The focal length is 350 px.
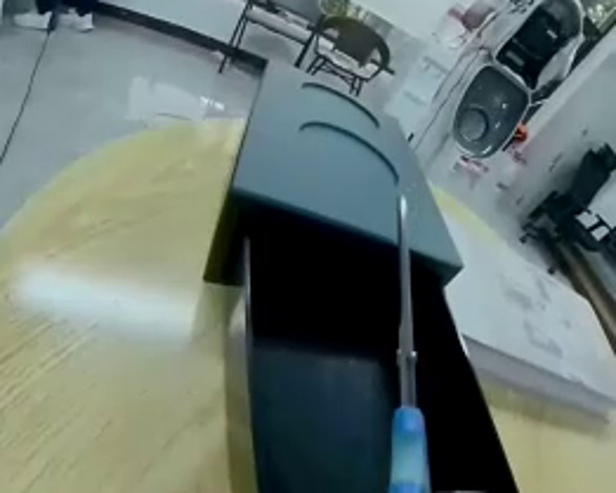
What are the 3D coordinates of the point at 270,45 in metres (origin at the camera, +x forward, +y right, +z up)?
(2.673, -0.334, 1.520)

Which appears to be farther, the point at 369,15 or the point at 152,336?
the point at 369,15

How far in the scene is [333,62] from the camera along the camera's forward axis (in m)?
2.259

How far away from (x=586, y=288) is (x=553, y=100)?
1917 mm

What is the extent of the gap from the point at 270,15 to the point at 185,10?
0.614 m

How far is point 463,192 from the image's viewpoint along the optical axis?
9.460ft

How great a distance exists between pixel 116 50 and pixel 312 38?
1247mm

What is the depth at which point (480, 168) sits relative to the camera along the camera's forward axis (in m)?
2.979

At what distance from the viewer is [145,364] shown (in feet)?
0.883

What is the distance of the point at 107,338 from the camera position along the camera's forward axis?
0.894 ft

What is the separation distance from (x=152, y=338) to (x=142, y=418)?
67 millimetres

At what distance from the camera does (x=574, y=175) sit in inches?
101.67

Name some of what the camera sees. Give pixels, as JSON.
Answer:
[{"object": "container", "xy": [326, 326]}]

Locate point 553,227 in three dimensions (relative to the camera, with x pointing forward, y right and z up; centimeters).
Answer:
(278.3, 221.3, 25.1)

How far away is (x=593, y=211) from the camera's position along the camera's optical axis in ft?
9.519

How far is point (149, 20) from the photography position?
2541 mm
